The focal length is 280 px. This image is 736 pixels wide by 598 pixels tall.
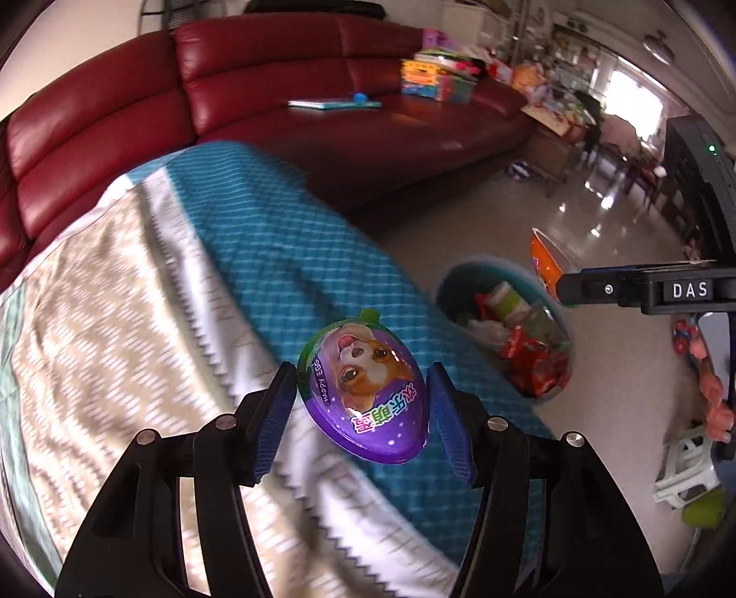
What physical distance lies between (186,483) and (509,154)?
5.561 feet

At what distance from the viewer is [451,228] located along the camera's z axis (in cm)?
111.6

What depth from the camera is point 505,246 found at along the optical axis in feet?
3.603

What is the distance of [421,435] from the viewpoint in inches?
4.07

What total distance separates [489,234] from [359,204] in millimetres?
735

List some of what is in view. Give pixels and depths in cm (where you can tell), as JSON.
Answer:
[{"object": "bin", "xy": [449, 288], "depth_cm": 38.4}, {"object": "white stool", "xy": [686, 465]}, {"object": "red leather sofa", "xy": [276, 92], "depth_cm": 80.8}, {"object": "book", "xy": [336, 104], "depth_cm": 77.8}, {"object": "purple egg-shaped package", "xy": [364, 391], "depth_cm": 9.8}, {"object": "cloth-covered table", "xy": [138, 322], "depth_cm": 21.1}]

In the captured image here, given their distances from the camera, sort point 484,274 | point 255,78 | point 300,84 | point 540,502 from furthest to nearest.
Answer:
point 300,84 > point 255,78 > point 484,274 > point 540,502

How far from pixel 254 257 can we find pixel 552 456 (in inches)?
10.55

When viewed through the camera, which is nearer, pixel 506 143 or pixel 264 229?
pixel 264 229

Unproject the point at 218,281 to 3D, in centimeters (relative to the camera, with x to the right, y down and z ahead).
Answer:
(-13.0, -1.7, 23.8)

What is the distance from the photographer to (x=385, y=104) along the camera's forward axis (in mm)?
984

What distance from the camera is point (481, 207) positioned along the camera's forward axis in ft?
4.133

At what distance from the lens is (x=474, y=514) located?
0.139 m

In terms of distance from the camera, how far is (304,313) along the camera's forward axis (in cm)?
22.7

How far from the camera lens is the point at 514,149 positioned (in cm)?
125.0

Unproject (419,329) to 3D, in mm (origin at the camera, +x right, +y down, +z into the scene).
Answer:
(48, 24, 223)

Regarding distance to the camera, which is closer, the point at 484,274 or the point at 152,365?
the point at 152,365

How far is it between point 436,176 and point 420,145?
143mm
